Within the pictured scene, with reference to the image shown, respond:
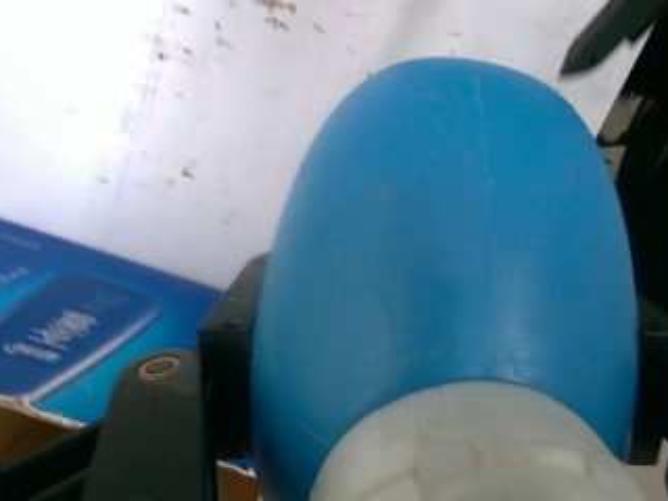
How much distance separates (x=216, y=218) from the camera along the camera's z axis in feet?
1.10

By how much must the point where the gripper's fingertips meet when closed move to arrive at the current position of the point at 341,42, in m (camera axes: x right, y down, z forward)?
(-0.014, -0.145, 0.187)

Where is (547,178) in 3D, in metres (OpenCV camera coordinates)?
(0.035, -0.012, 0.071)

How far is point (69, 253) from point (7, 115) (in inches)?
3.93

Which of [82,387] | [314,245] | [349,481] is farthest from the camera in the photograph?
[82,387]

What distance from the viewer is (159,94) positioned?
1.027 ft

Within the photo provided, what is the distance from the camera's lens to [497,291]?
0.06 metres

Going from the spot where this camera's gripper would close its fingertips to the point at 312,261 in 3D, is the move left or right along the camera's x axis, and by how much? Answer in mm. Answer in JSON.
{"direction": "left", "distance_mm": 23}

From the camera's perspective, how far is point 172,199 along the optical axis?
333mm

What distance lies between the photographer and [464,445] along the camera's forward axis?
0.05 metres

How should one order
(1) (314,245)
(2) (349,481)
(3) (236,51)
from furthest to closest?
(3) (236,51)
(1) (314,245)
(2) (349,481)

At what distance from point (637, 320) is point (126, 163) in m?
0.33

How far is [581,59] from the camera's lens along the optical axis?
16.2 centimetres

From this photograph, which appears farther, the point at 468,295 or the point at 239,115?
the point at 239,115

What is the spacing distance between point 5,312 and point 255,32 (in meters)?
0.22

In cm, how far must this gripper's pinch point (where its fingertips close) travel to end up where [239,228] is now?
24.3

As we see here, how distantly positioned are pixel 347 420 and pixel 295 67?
283 mm

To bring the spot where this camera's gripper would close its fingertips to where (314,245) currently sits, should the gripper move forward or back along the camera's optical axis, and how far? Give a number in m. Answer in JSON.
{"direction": "back", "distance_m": 0.038}

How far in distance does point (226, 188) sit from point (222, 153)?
0.03m

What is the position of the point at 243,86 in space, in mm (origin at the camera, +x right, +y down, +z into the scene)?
(-60, -110, 309)

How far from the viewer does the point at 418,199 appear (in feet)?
0.23

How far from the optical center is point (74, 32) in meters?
0.30

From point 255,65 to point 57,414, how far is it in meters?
0.23

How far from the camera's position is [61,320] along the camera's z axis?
0.25 metres

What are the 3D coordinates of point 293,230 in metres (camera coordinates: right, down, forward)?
(-0.007, -0.003, 0.078)

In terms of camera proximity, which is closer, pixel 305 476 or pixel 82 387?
pixel 305 476
